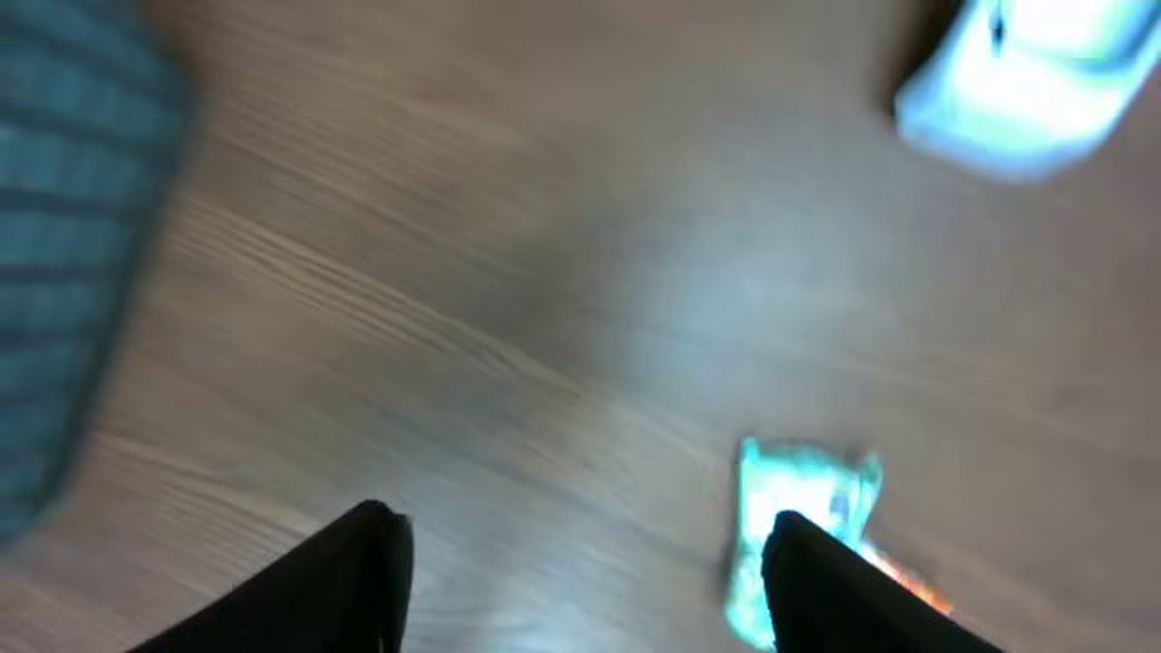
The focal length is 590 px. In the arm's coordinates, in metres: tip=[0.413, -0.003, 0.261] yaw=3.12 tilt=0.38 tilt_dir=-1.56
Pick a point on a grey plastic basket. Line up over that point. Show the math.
Grey plastic basket: at (95, 91)
Spot straight below the gripper: (586, 347)
Error right in the picture ≈ -0.240 m
Error up in the picture ≈ 0.130 m
Picture right, in the arm's axes = (cos(yaw), sin(yaw)) = (cos(3.12), sin(3.12)) = (-1.000, 0.022)
Picture up, in the arm's axes = (-sin(yaw), cos(yaw)) = (-0.022, -1.000)
Move = error right * picture right + error up * picture up = -0.240 * (-1.000, 0.022) + 0.130 * (-0.022, -1.000) = (0.237, -0.135) m
New position = tip + move = (0.413, -0.003) + (0.237, -0.135) = (0.650, -0.138) m
Length of the move = sqrt(0.237^2 + (-0.135)^2) = 0.273 m
Lined up already (within 0.02 m)? 0.273 >= 0.02, so no
